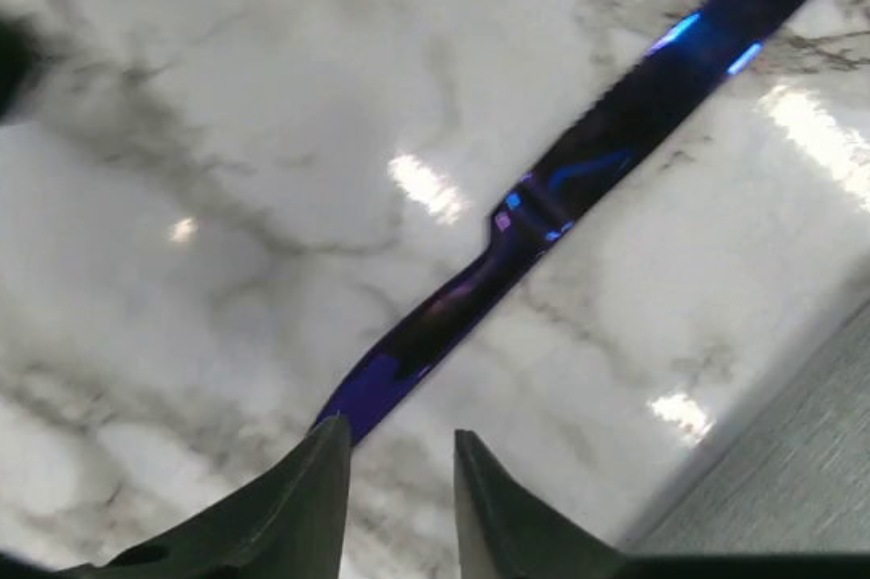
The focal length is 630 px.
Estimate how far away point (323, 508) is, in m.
0.122
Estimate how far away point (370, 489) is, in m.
0.208
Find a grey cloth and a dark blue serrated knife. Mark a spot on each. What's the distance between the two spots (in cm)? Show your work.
Grey cloth: at (833, 470), depth ≈ 15.4 cm
Dark blue serrated knife: at (715, 42), depth ≈ 15.3 cm
Gap in the image plane ≈ 10.9 cm
Depth gap = 15.4 - 15.3 = 0.1 cm
Total distance = sqrt(gap in the image plane^2 + depth gap^2) = sqrt(10.9^2 + 0.1^2) = 10.9 cm
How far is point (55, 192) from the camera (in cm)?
20.4
